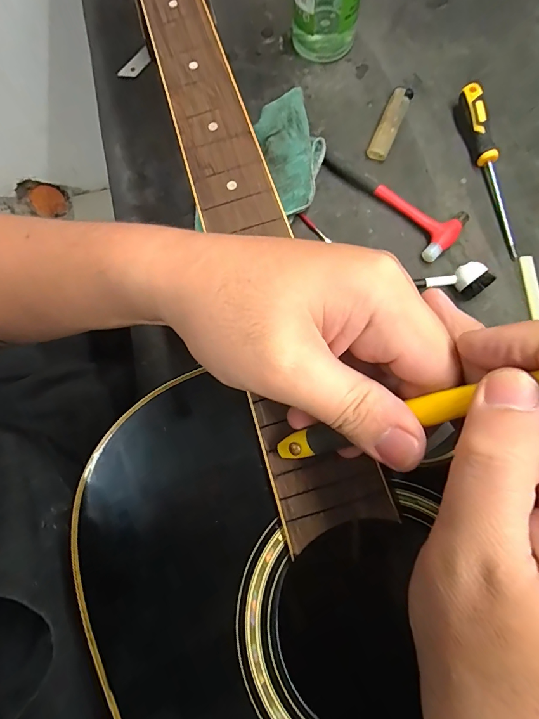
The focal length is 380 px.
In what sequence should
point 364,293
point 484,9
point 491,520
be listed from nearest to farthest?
point 491,520, point 364,293, point 484,9

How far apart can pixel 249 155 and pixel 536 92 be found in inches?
13.50

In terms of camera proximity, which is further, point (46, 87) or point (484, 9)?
point (46, 87)

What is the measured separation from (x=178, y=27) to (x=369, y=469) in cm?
33.4

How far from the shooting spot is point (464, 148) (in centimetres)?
37.4

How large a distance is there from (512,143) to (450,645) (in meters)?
0.434

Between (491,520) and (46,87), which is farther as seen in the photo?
(46,87)

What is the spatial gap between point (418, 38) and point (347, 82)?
95 mm

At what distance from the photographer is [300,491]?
202mm

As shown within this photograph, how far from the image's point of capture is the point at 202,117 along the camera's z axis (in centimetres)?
26.1

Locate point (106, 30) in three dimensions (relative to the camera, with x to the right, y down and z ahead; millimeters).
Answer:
(-175, -355, 413)

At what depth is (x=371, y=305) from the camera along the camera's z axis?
0.461ft

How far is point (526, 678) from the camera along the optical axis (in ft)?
0.333

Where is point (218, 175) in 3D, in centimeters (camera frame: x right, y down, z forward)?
(-3.3, -12.1, 25.0)

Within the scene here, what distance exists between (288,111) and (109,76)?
21.4cm

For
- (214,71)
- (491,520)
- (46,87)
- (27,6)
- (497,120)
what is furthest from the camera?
(46,87)

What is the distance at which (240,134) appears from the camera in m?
0.255

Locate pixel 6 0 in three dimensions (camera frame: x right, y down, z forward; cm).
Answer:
(-55.9, -76.3, 81.4)

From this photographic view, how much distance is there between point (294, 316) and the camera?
141 mm

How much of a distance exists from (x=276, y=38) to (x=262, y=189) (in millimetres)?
293

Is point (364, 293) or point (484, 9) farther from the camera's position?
point (484, 9)

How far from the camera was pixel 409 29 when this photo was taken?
414 mm

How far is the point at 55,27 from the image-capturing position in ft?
2.739
